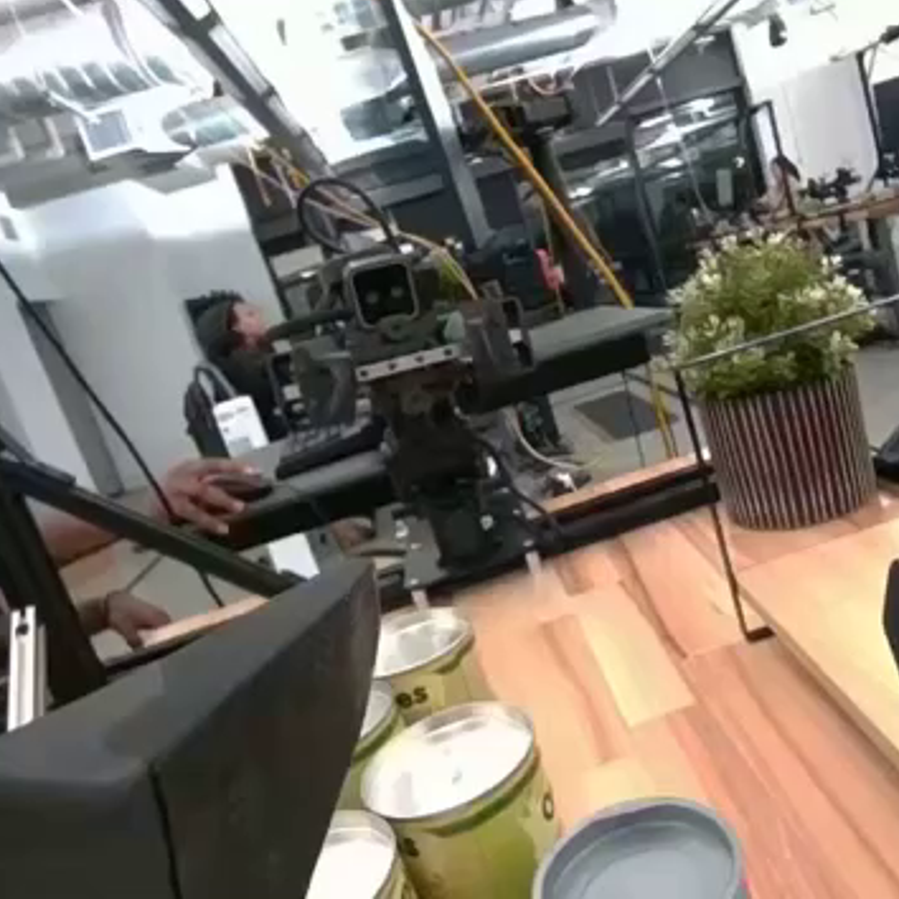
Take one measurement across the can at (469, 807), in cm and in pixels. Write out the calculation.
Physical size ≈ 5.8 cm
Edges: (396, 830), (547, 785)
Apparent size = √((547 − 396)² + (830 − 785)²) = 158 px
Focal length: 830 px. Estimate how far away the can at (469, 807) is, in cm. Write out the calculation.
Distance from the camera = focal length × physical size / apparent size = 830 × 5.8 / 158 = 30.5 cm
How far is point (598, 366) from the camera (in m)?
1.103
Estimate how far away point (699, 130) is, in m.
4.280
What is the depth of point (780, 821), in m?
0.368
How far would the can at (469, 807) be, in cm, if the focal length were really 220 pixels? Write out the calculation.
Distance from the camera = focal length × physical size / apparent size = 220 × 5.8 / 158 = 8.1 cm
